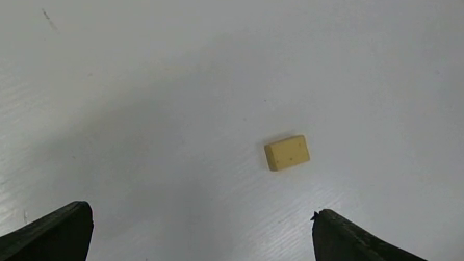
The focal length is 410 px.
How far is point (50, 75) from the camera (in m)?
0.27
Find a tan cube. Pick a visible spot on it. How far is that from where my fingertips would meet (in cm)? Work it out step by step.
Where the fingertips would meet: at (199, 214), depth ≈ 14.9 cm
Tan cube: at (289, 152), depth ≈ 32.8 cm
Ahead = object depth − fingertip depth = 32.8 − 14.9 = 17.9 cm
Right of the fingertips ≈ 6.5 cm
Down from the fingertips ≈ -3.0 cm
Distance = √(ahead² + right² + down²) = √(17.9² + 6.5² + (-3.0)²) = 19.3 cm
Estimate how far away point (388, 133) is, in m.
0.38
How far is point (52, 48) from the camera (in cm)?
27.4
